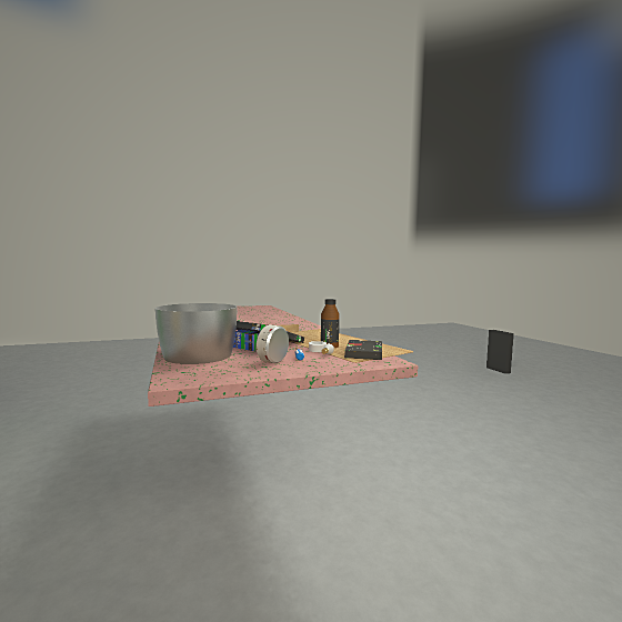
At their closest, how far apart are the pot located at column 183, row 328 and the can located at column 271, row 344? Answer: Around 8.1 cm
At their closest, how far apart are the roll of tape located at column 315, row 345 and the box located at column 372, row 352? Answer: Around 5.4 cm
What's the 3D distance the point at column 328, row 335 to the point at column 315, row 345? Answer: Around 6.0 cm
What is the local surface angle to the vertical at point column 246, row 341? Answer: Around 0°
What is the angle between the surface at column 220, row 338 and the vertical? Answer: Around 8°
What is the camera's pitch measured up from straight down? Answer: Around 83°
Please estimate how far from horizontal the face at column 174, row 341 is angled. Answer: Around 82°
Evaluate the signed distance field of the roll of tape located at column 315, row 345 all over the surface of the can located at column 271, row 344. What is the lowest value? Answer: Around 9.5 cm
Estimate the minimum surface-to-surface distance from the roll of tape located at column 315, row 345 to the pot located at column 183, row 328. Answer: Around 19.0 cm
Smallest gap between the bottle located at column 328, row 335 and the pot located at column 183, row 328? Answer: Around 22.9 cm
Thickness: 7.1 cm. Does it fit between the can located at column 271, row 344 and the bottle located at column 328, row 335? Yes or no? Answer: Yes
